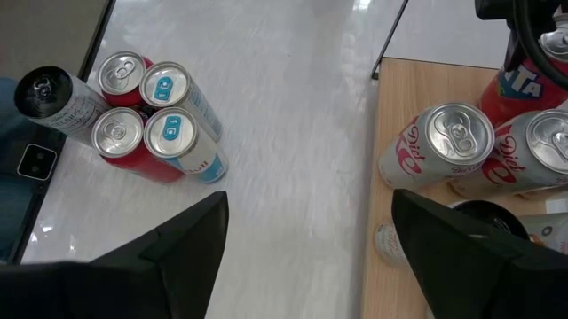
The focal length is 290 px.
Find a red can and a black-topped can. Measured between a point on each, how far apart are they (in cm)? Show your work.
Red can: at (119, 145), depth ≈ 28.6 cm
Black-topped can: at (56, 100), depth ≈ 26.6 cm
Offset in the image plane ≈ 6.3 cm
Depth offset = 28.6 − 26.6 = 2.0 cm
Total distance = √(offset in the image plane² + depth offset²) = √(6.3² + 2.0²) = 6.6 cm
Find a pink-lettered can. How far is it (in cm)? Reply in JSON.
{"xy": [525, 165], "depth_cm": 23.0}
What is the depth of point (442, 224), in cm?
7.8
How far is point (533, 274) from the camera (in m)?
0.053
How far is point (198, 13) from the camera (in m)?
0.475
